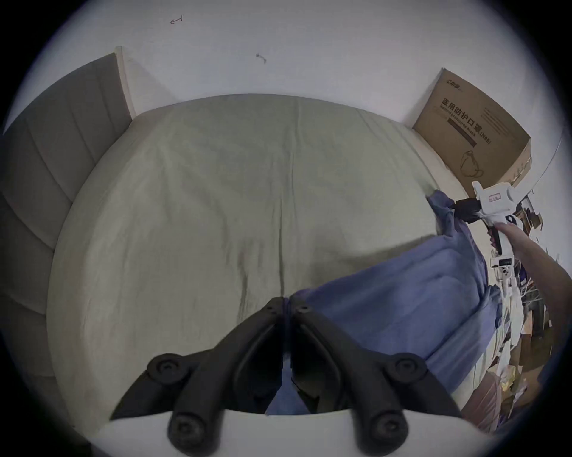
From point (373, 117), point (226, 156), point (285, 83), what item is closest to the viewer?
point (226, 156)

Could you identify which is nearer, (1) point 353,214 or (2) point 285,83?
(1) point 353,214

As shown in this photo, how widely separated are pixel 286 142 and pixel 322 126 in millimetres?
170

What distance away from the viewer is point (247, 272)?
200 millimetres

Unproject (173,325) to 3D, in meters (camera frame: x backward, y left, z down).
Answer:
(-0.152, 0.136, 0.116)

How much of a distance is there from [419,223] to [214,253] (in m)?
0.39

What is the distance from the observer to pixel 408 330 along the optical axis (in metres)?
0.18

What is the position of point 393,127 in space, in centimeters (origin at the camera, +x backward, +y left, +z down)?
(-59.8, -50.5, -47.9)

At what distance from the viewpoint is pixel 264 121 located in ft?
1.32

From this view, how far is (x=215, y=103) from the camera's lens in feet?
1.54

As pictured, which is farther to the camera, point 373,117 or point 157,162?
point 373,117

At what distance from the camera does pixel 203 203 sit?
24.2cm

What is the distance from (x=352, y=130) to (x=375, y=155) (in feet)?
0.44

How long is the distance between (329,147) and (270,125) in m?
0.17

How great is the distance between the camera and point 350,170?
332 millimetres

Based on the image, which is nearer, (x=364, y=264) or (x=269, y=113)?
(x=364, y=264)

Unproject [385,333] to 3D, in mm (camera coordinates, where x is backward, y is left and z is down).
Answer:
(-175, -133, 140)

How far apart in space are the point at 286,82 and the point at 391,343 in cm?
85.9

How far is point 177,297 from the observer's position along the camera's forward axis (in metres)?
0.17

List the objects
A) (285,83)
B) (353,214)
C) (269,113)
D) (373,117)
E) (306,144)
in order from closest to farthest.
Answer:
1. (353,214)
2. (306,144)
3. (269,113)
4. (285,83)
5. (373,117)

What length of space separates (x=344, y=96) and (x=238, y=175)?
70.2 cm

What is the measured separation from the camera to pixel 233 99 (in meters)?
0.49

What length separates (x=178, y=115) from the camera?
1.348 feet
